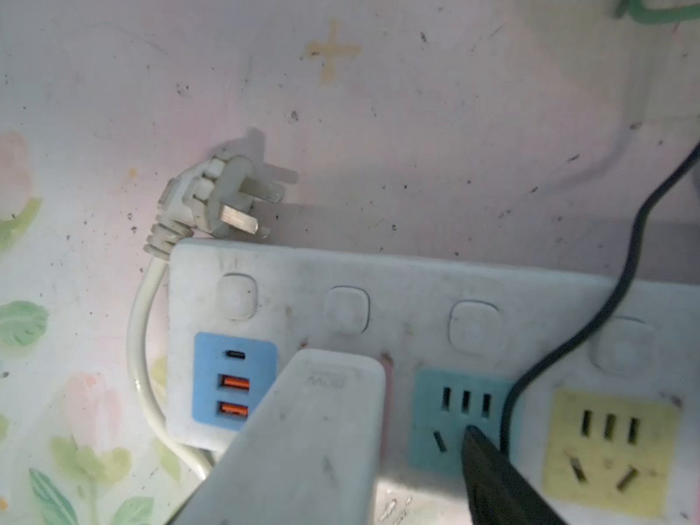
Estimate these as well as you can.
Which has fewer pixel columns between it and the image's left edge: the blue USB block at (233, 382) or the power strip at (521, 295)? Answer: the blue USB block
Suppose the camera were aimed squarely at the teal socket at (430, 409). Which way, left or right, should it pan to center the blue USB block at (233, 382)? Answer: left
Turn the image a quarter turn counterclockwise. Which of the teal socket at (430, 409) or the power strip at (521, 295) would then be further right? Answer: the teal socket
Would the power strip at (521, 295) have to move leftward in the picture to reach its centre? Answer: yes
